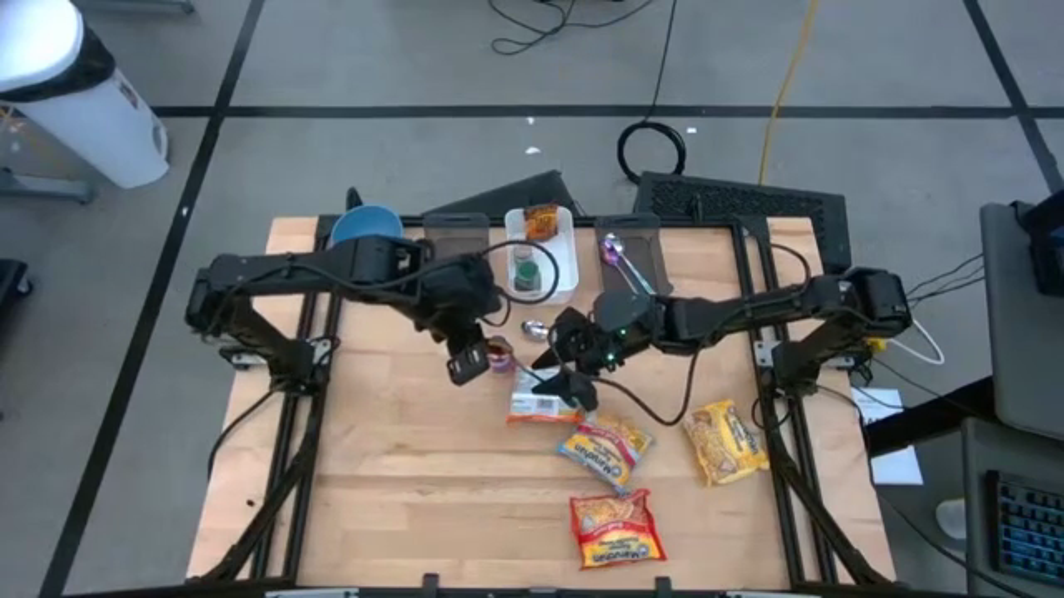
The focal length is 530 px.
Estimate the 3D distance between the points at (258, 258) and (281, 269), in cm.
3.8
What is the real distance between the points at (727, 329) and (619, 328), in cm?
15.6
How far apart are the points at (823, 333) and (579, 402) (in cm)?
39.0
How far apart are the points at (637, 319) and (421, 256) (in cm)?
29.4
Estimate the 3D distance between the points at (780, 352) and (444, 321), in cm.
58.5
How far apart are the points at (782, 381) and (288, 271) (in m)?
0.79
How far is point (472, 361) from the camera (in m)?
0.68
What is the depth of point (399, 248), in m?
0.64
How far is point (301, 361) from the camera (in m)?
0.90
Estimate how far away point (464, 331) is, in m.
0.73
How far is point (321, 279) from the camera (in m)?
0.60
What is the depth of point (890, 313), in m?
0.66
